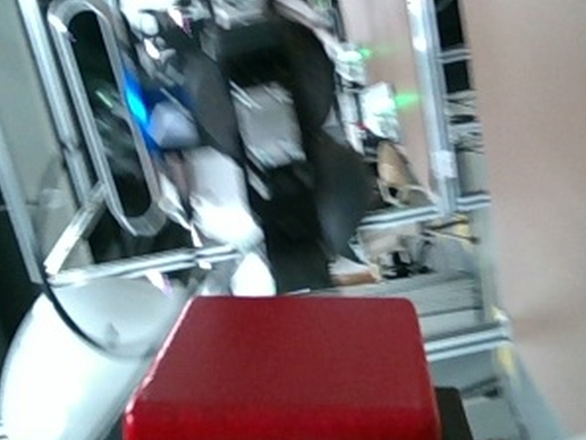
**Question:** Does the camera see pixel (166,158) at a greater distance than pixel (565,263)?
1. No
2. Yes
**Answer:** 1

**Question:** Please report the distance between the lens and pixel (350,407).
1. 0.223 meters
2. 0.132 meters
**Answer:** 2

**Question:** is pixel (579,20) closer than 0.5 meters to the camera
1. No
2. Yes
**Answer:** 1

